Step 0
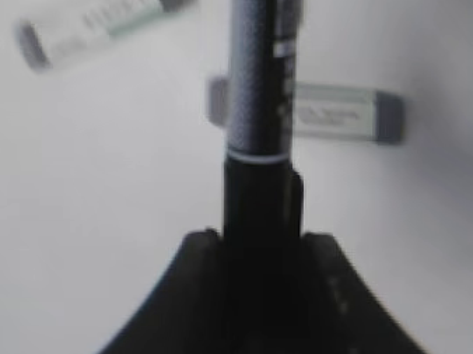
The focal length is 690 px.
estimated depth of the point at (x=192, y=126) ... 0.237 m
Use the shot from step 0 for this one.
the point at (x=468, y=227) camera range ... 0.229 m
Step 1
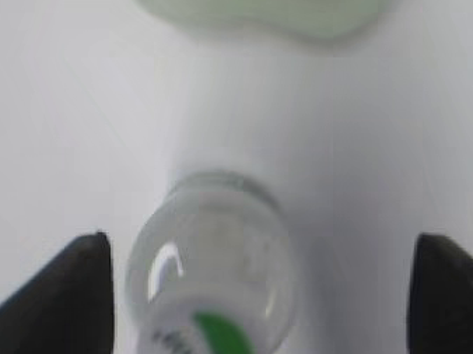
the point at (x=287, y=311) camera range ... 0.222 m
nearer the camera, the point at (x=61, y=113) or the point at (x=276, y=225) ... The point at (x=276, y=225)
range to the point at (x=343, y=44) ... 0.327 m
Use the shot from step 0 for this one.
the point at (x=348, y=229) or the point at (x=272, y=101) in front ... The point at (x=272, y=101)
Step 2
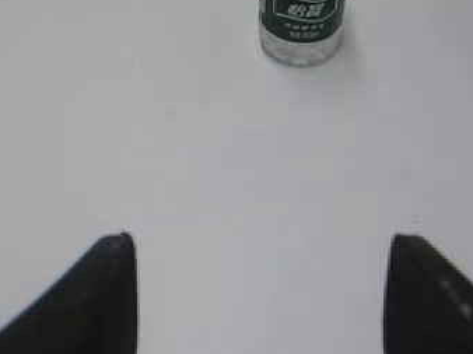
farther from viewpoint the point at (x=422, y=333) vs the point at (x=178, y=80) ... The point at (x=178, y=80)
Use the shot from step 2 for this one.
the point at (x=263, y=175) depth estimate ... 0.421 m
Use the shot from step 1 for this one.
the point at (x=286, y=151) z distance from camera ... 0.334 m
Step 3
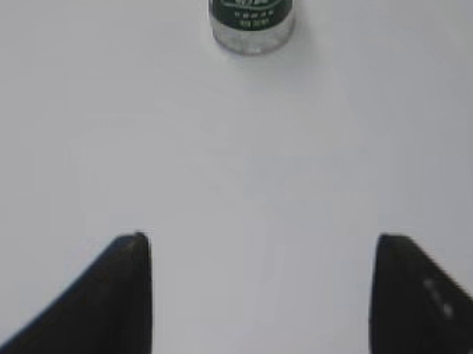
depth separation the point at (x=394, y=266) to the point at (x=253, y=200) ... 0.301 m
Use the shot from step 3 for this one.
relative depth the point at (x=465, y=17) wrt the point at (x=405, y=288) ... 0.383 m
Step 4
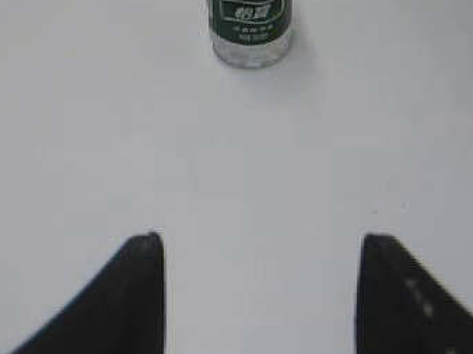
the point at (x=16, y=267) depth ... 0.395 m
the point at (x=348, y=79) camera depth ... 0.466 m
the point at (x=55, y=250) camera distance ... 0.401 m
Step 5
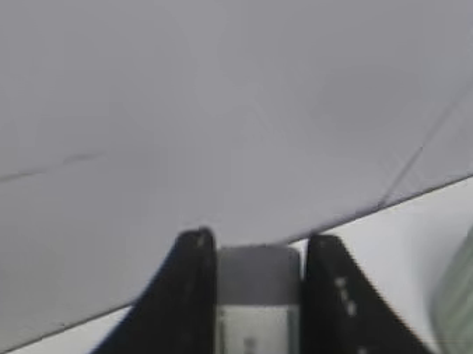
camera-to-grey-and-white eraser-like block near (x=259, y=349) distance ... 0.112 m
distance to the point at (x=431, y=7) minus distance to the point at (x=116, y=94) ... 0.051 m
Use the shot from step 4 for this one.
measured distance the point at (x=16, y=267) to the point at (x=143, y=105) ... 0.133 m
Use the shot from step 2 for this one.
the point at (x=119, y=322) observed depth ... 0.109 m
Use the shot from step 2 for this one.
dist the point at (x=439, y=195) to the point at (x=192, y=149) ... 0.153 m
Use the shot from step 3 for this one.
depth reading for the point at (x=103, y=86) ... 0.464 m
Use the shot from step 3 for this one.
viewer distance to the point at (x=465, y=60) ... 0.459 m
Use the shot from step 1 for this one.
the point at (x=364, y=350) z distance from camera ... 0.343 m
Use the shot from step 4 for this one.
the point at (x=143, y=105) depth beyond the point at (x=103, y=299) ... 0.366 m
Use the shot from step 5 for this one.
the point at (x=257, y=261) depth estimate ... 0.111 m
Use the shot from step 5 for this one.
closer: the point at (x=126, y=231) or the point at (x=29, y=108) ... The point at (x=29, y=108)
